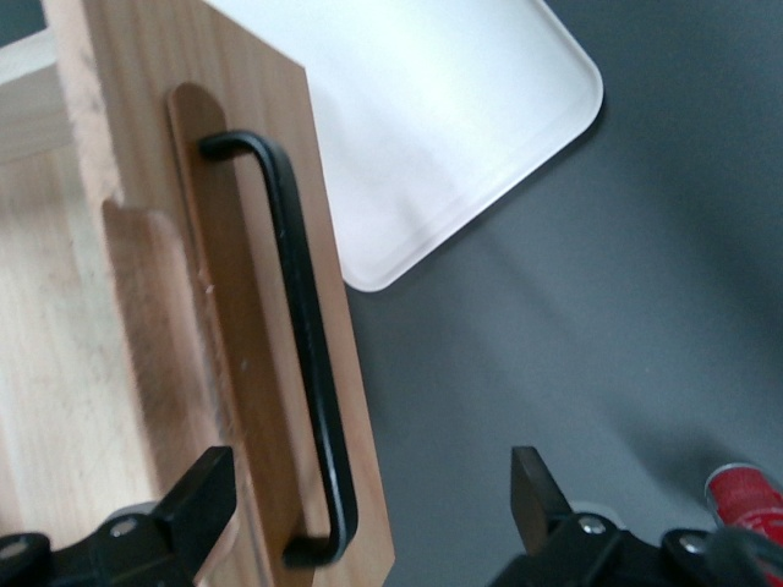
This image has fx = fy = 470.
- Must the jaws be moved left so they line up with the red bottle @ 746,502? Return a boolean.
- false
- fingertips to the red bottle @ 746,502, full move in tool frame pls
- right 25.3 cm, down 11.3 cm, forward 15.9 cm
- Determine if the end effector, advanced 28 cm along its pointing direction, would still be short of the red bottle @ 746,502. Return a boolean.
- false
